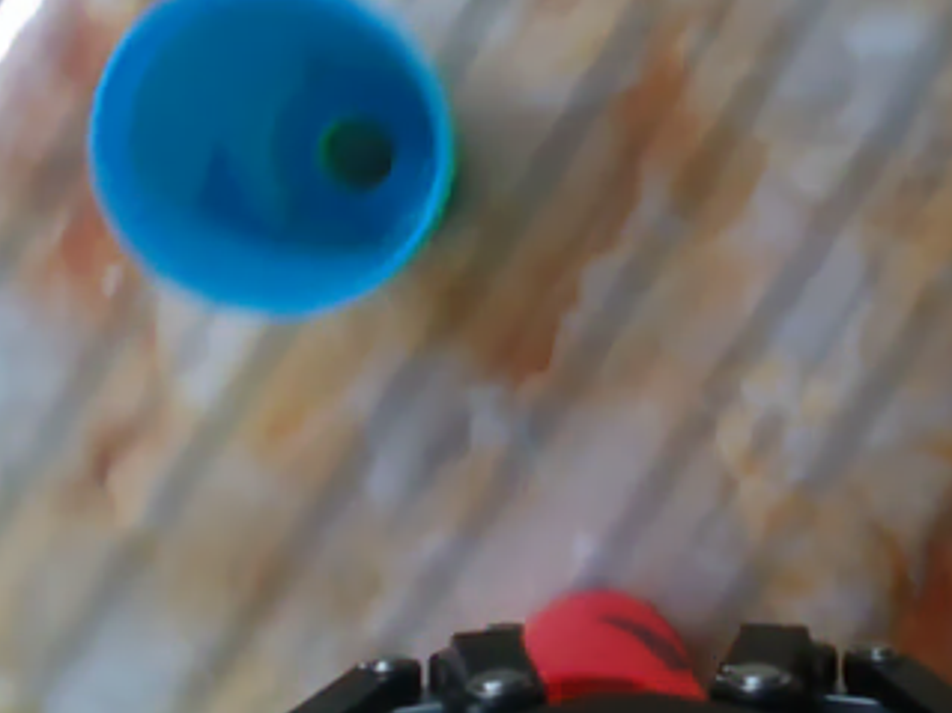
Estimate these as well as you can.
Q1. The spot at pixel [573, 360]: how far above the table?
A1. About 0.0 centimetres.

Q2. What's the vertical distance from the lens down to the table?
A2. About 39.6 centimetres.

